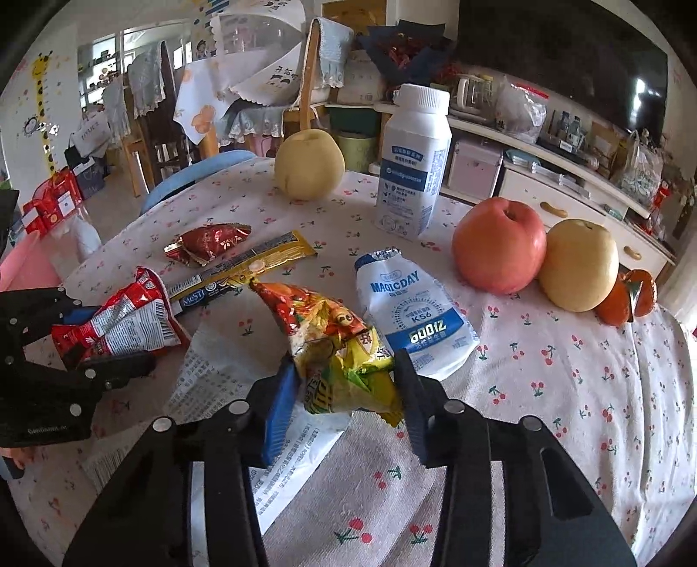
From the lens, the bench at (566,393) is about 12.8 cm away.
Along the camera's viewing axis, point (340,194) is 30.0 cm out.
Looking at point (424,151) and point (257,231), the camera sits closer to point (424,151).
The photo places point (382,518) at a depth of 8.9 cm.
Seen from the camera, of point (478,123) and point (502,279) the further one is point (478,123).
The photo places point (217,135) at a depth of 111.0 cm.
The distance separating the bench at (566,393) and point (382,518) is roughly 14.3 cm.
